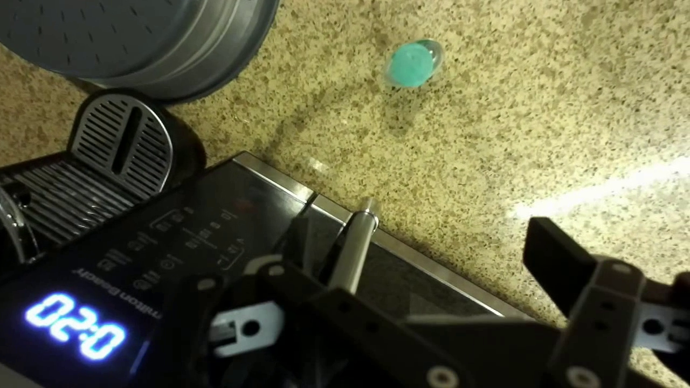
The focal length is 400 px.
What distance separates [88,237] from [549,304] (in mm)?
373

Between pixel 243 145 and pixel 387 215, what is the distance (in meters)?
0.152

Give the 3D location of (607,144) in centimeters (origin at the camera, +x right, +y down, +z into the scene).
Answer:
(21.0, -4.1, 32.0)

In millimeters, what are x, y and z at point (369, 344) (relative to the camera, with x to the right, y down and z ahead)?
(4, 30, 80)

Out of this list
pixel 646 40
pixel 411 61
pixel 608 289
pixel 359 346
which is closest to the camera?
pixel 359 346

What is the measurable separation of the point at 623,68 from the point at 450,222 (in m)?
0.178

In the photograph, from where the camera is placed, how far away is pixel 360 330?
85 mm

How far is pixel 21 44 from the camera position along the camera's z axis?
29.1cm

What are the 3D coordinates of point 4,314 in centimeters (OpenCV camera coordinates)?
(-12.3, 4.3, 14.2)

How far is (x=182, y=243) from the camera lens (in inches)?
8.50

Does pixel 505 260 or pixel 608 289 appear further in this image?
pixel 505 260

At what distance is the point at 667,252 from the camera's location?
338 mm

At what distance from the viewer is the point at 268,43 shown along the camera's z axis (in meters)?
0.341

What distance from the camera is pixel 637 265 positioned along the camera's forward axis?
346mm

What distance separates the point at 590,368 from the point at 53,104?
48.7 cm

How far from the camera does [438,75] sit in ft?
1.067

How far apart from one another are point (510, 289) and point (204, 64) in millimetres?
339

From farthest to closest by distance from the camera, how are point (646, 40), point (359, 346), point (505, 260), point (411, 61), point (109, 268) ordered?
point (505, 260) > point (646, 40) > point (411, 61) > point (109, 268) > point (359, 346)

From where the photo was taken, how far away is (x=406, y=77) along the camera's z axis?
0.222m

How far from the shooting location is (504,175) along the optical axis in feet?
1.121

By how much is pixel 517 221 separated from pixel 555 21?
0.164 meters

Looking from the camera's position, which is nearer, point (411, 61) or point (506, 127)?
point (411, 61)

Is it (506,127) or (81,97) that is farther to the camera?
(81,97)
